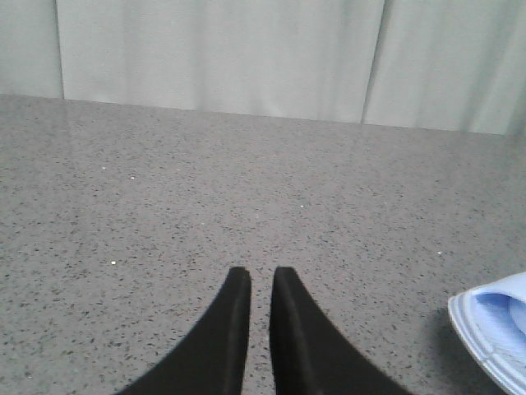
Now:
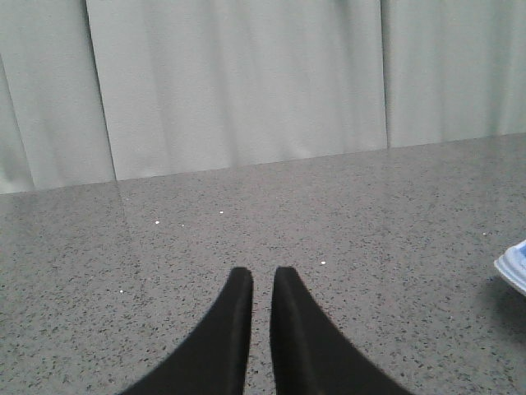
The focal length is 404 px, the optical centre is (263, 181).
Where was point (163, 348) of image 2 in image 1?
[91, 341]
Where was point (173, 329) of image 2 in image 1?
[105, 317]
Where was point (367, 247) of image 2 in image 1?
[324, 247]
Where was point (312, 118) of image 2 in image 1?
[293, 75]
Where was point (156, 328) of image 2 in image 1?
[86, 313]
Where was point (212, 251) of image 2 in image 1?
[161, 220]
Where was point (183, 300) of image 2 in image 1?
[121, 280]
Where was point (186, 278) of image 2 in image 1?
[127, 251]
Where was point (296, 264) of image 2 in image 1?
[249, 255]
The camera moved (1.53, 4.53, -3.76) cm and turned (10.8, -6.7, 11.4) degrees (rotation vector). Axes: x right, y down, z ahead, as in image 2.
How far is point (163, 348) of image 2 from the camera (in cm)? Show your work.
In image 1: (91, 341)
Lens distortion: small
With the camera's turn undone = (91, 341) rotated by (-10.8, 6.7, -11.4) degrees = (174, 458)
Disparity in y = 458 - 348 = 110 px
Pixels from centre = 458 - 181 = 277 px
Depth = (focal length × move down - pixels from centre × move ahead) / disparity = (404 × 4.53 - 277 × (-3.76)) / 110 = (1830.12 - (-1041.52)) / 110 = 2871.64 / 110 = 26.1 cm
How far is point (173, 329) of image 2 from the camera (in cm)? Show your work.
In image 1: (105, 317)
Lens distortion: small
With the camera's turn undone = (105, 317) rotated by (-10.8, 6.7, -11.4) degrees = (184, 428)
Disparity in y = 428 - 329 = 99 px
Pixels from centre = 428 - 181 = 247 px
Depth = (focal length × move down - pixels from centre × move ahead) / disparity = (404 × 4.53 - 247 × (-3.76)) / 99 = (1830.12 - (-928.72)) / 99 = 2758.84 / 99 = 27.9 cm
